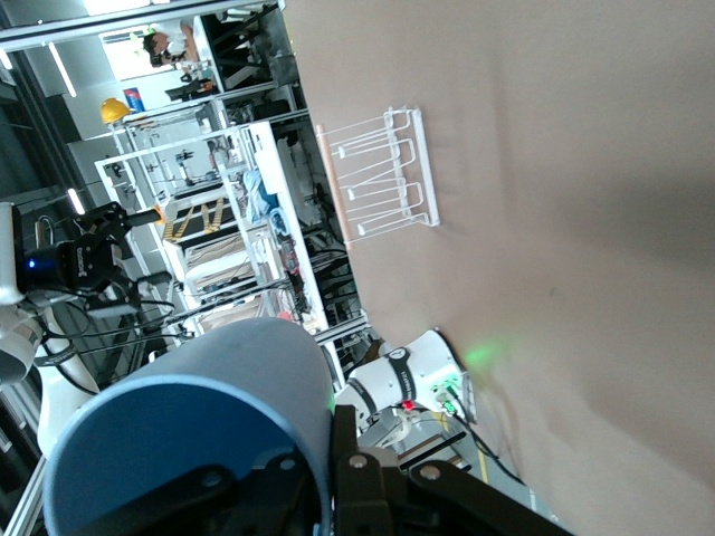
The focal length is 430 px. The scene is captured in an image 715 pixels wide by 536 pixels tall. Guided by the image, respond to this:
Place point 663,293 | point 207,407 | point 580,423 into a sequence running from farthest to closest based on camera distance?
point 580,423
point 663,293
point 207,407

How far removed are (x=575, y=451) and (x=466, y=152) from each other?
53.4 centimetres

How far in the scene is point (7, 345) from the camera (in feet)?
1.64

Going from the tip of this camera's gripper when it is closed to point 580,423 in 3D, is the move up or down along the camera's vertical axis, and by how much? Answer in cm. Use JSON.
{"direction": "down", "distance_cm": 18.5}

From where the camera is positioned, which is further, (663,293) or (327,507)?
(663,293)

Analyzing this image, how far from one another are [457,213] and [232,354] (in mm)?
731

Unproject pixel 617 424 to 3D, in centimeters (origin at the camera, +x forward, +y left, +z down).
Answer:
(60.2, -36.1, 21.8)

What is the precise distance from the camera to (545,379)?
729 millimetres

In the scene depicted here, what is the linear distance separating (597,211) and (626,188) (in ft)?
0.17

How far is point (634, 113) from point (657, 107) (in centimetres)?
2.5

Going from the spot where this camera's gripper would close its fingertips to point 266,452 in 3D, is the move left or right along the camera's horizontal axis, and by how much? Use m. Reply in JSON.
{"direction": "left", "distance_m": 0.031}

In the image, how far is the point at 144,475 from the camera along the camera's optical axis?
0.16 meters

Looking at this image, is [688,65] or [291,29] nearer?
[688,65]

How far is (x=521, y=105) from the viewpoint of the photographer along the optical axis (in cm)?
56.9

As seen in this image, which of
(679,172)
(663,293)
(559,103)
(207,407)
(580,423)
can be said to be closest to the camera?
(207,407)

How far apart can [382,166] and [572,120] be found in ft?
1.94

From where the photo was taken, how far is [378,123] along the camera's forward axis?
101.7 cm

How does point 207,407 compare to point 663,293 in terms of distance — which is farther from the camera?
point 663,293

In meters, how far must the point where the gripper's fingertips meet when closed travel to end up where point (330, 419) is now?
0.02

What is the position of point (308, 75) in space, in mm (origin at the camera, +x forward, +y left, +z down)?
(1410, 168, -637)

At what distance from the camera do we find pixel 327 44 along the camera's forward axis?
1.16 meters

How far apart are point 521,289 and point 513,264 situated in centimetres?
4.5

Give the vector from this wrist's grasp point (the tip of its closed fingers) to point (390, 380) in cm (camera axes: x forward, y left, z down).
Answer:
(83.1, -8.0, 19.4)

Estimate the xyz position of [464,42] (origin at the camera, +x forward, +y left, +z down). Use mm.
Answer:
(633, -153, -335)

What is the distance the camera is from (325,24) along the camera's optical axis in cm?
111.9

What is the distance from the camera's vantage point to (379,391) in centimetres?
97.6

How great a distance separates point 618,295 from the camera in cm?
52.3
